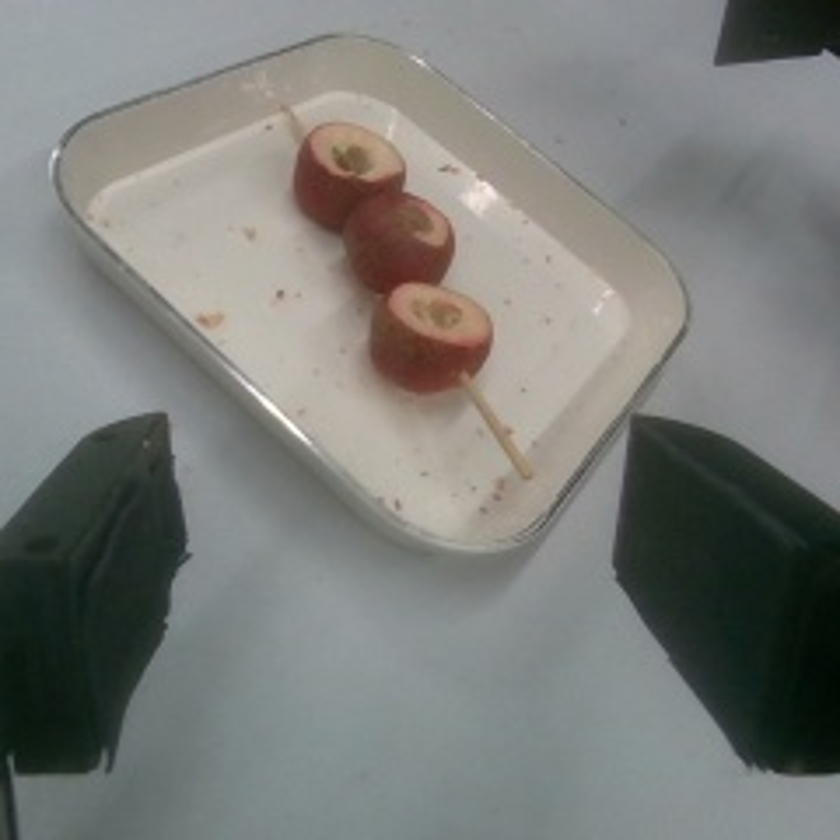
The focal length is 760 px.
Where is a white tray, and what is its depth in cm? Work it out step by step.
Position in the image: (194, 232)
Endpoints: (158, 93), (596, 453)
Size in pixels = √((596 - 158)² + (453 - 93)²) = 567 px
Actual size ≈ 15.4 cm
Distance = focal length · actual size / size in pixels = 760 · 15.4 / 567 = 20.6 cm
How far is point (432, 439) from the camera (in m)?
0.193
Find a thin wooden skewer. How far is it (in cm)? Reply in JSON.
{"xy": [467, 383], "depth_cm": 19.3}
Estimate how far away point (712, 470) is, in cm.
8.3
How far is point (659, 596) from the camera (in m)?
0.089
